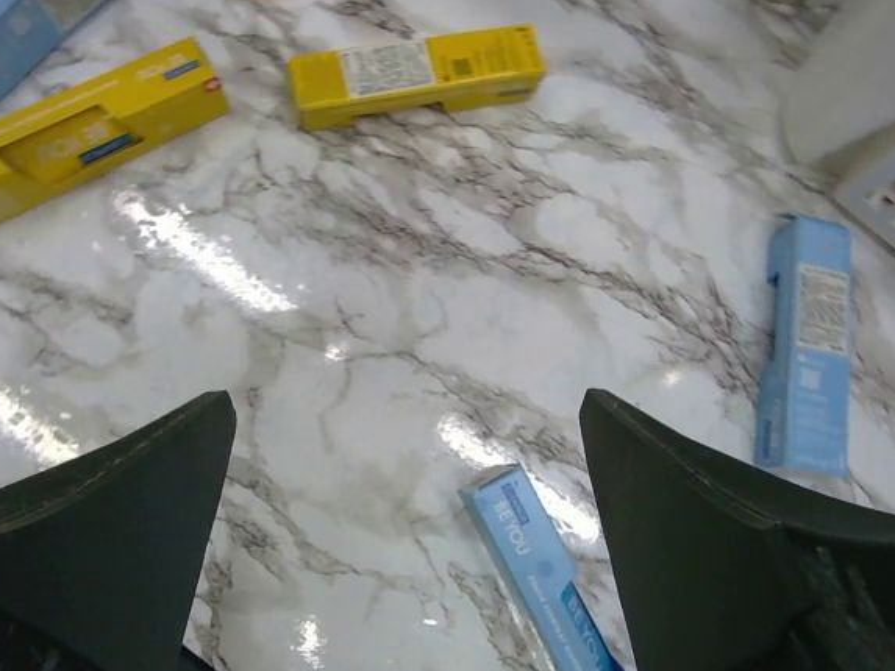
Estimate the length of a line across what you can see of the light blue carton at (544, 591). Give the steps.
True span ≈ 3.1 cm
Edges: (522, 603), (575, 575)
Span in the image = √((575 − 522)² + (603 − 575)²) = 60 px
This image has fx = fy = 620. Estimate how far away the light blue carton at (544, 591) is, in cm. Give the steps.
Depth = focal length × true span ÷ span in the image = 620 × 3.1 ÷ 60 = 32.0 cm
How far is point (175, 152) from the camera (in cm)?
38.4
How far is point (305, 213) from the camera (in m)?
0.385
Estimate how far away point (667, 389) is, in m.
0.386
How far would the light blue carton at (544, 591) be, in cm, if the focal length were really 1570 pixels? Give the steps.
Depth = focal length × true span ÷ span in the image = 1570 × 3.1 ÷ 60 = 81.1 cm
